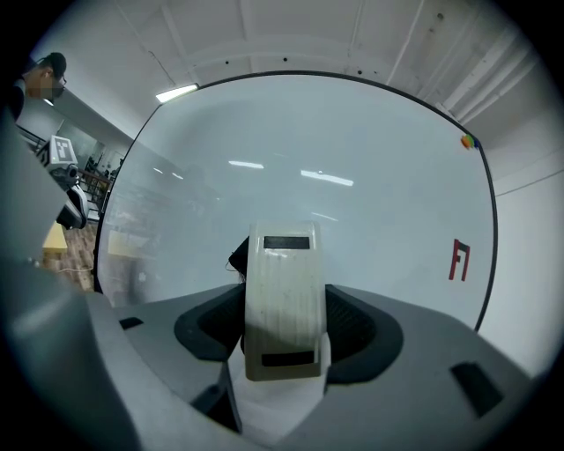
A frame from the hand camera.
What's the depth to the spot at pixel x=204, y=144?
21 centimetres
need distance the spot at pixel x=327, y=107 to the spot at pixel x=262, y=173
17 centimetres
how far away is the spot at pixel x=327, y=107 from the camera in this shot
19 centimetres
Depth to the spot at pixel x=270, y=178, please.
18 centimetres
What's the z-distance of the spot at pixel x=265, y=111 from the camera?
20 centimetres
